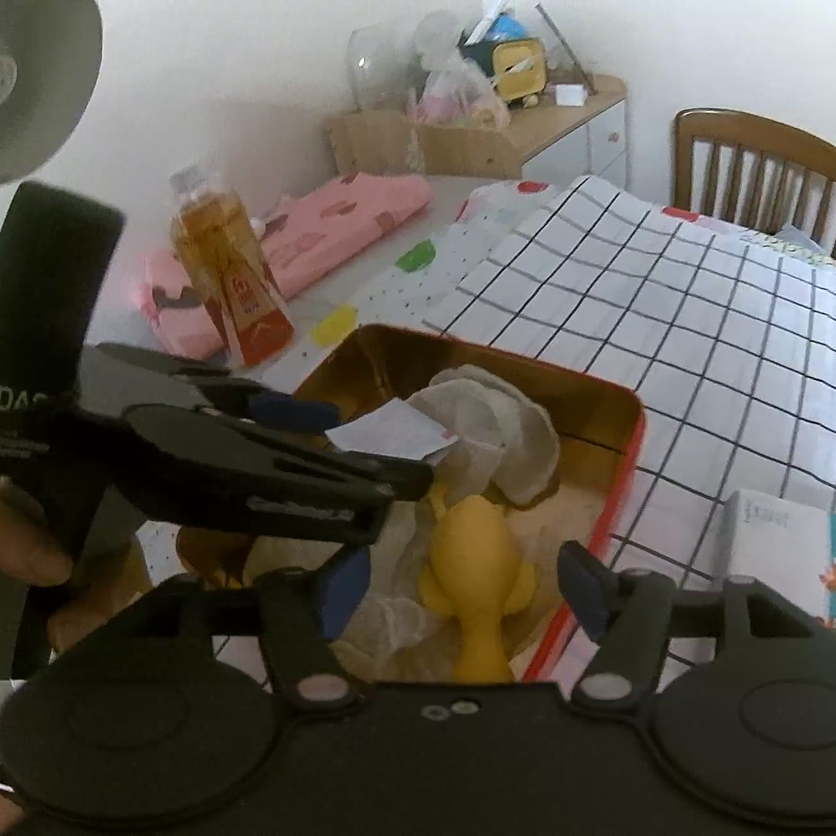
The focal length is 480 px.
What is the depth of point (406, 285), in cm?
43.3
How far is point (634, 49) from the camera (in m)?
0.77
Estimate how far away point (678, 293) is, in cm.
37.0
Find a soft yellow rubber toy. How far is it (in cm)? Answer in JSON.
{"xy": [475, 579], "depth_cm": 20.4}
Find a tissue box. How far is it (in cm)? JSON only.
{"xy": [804, 550], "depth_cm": 19.7}
